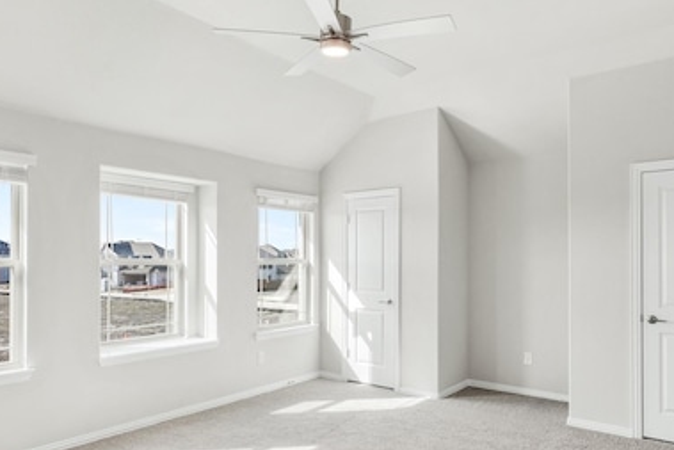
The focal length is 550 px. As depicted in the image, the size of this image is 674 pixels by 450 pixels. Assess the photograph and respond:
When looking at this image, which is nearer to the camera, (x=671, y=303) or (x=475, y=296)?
(x=671, y=303)

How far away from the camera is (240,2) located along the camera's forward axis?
137 inches

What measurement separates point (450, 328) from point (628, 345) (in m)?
1.74

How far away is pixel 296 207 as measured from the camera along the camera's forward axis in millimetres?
6001

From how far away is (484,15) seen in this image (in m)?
3.75

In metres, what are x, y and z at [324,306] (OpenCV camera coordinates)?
(-0.14, 0.93, 6.20)

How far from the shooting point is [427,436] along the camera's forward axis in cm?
416

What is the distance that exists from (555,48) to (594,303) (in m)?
2.00

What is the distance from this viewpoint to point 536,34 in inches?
160

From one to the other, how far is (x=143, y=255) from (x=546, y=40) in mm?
3660

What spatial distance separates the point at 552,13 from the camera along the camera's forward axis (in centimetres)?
372

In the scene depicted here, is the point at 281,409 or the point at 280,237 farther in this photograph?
the point at 280,237

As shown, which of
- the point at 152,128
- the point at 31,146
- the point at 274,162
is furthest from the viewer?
the point at 274,162

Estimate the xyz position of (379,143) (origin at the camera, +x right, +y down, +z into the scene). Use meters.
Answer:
(0.44, -0.85, 5.82)

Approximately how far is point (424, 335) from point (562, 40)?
2855mm

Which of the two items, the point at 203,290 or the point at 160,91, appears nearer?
the point at 160,91

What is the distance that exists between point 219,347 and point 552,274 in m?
3.29

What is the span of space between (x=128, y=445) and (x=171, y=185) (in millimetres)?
2215

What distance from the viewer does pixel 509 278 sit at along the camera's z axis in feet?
18.7

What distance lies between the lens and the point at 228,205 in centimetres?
522

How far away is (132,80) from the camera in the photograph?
395 centimetres

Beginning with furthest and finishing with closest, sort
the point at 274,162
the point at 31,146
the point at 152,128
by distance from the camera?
the point at 274,162, the point at 152,128, the point at 31,146

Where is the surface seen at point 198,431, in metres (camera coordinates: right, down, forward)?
(-1.09, 1.62, 4.25)
